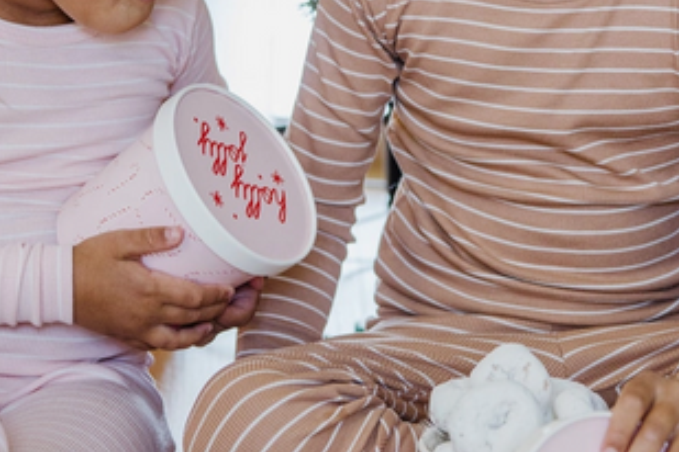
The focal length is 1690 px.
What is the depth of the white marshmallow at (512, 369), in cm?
94.1
